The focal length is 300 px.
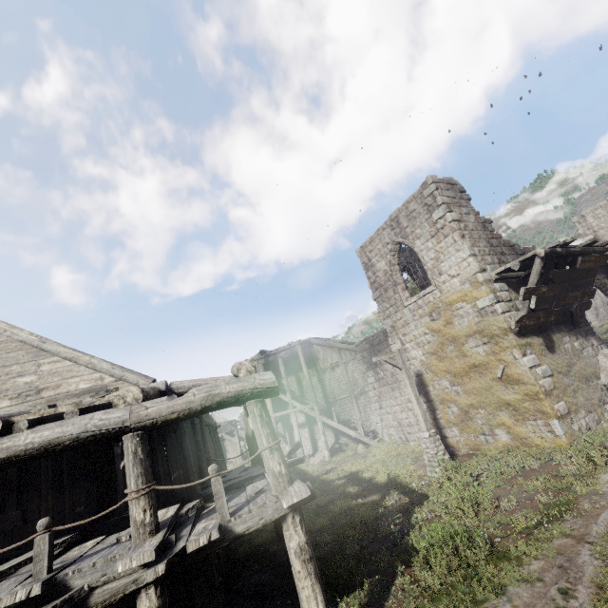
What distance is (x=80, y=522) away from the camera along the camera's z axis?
5102 mm

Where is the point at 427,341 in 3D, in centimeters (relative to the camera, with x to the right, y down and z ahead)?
(578, 176, 1428)

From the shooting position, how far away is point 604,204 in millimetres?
26234

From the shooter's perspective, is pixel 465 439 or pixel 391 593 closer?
pixel 391 593

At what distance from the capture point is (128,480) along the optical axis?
5.45 metres

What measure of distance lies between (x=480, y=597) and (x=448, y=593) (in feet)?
2.24

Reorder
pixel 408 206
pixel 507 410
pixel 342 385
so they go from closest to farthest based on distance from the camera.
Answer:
pixel 507 410
pixel 408 206
pixel 342 385

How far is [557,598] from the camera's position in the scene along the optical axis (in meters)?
4.66

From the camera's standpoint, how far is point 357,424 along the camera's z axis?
2570 centimetres

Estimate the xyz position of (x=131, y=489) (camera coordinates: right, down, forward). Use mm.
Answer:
(-3011, 3243, 5309)

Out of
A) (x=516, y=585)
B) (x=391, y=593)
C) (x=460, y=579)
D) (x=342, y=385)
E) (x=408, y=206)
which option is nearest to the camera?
(x=516, y=585)

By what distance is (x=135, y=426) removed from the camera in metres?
5.84

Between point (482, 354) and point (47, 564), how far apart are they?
43.7 ft

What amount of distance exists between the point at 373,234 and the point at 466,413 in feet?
32.2

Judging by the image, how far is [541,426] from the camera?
10.4 meters

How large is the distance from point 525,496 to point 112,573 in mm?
9609

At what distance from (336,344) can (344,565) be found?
2071cm

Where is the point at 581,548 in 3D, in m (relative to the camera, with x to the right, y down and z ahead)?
(4.97, 4.37, 5.43)

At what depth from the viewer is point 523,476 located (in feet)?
30.2

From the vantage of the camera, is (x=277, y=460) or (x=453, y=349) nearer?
(x=277, y=460)

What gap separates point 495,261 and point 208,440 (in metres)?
15.4

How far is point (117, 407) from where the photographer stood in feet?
20.0

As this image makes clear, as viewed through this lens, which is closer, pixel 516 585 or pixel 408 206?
pixel 516 585
